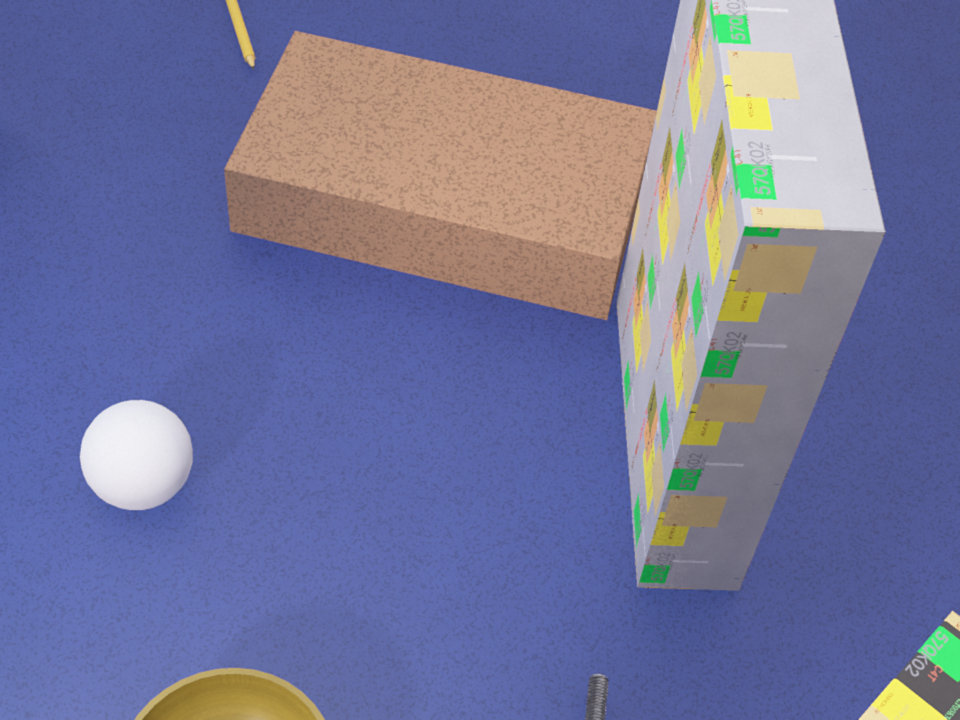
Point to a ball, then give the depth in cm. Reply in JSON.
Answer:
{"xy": [136, 455], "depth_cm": 75.3}

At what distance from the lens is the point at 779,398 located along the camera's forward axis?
2.137 feet

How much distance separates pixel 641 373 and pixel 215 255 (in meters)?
0.275

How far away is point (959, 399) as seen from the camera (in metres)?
0.873

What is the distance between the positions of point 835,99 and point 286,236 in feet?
1.298

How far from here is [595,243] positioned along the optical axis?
85.5 cm

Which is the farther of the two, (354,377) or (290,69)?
(290,69)

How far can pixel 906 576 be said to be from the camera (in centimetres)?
79.9

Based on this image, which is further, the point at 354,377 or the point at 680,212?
the point at 354,377

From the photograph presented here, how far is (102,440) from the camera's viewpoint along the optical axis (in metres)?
0.757

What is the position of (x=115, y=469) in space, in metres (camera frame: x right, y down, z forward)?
(-0.182, 0.055, 0.753)

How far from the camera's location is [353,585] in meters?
0.775

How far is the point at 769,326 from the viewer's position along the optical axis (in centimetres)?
61.2

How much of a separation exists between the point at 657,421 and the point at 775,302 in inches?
6.05

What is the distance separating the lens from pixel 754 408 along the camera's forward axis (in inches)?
25.88

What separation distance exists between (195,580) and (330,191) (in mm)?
238

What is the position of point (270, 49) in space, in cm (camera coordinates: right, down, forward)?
(-14.1, -21.0, 101.9)

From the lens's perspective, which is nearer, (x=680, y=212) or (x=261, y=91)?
(x=680, y=212)
